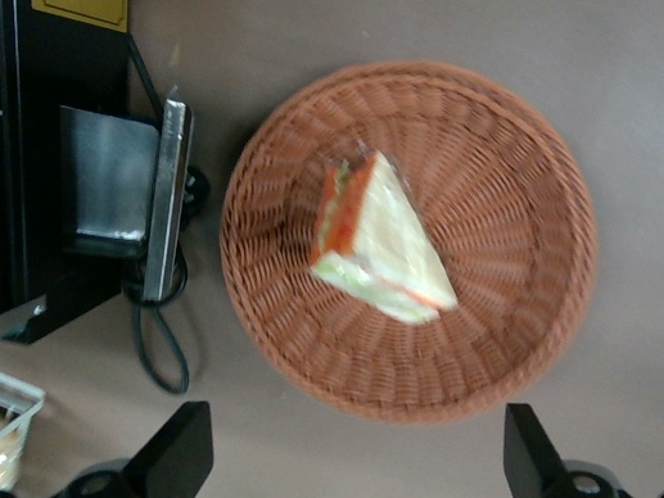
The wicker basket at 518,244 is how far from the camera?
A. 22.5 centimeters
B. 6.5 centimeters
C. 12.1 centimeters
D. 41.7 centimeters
D
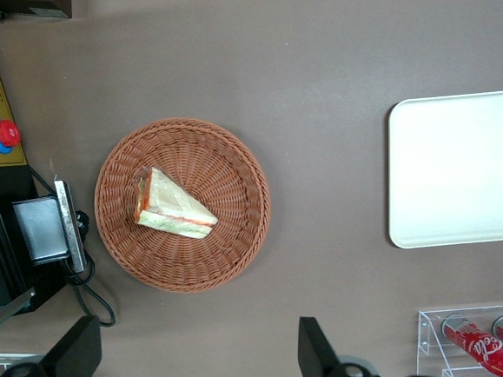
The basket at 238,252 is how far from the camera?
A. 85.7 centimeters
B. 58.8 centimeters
B
